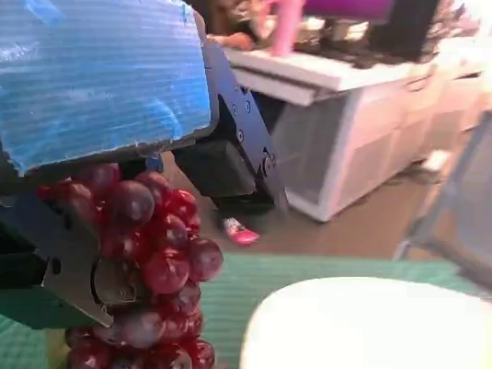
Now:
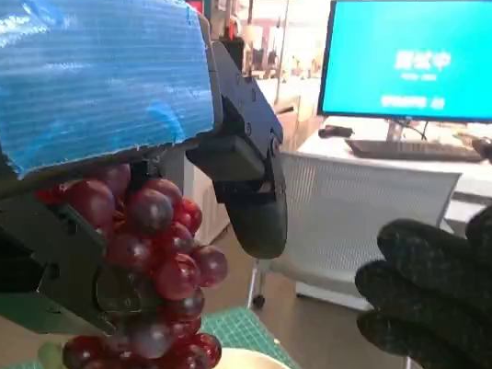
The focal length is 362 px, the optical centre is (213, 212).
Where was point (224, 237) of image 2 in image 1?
[363, 205]
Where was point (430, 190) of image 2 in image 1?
out of view
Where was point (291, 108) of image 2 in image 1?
[476, 74]
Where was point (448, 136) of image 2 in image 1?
out of view
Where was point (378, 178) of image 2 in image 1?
out of view
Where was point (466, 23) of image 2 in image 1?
out of view
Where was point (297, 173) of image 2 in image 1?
out of view
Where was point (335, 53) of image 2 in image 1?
out of view
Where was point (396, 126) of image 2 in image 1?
out of view
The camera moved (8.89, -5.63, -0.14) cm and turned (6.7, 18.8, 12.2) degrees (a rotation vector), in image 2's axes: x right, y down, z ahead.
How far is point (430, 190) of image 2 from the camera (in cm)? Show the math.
Same point in image 1: out of view, so can't triangulate
Depth ≈ 95.4 cm
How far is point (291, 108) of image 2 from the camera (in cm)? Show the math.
Same point in image 1: (476, 74)
Lens distortion: small
Without the rotation = (476, 74) rotated by (-6.7, -18.8, -12.2) degrees = (296, 105)
Disparity in x = 296 - 291 = 5 px, too small to triangulate
Depth ≈ 367.1 cm
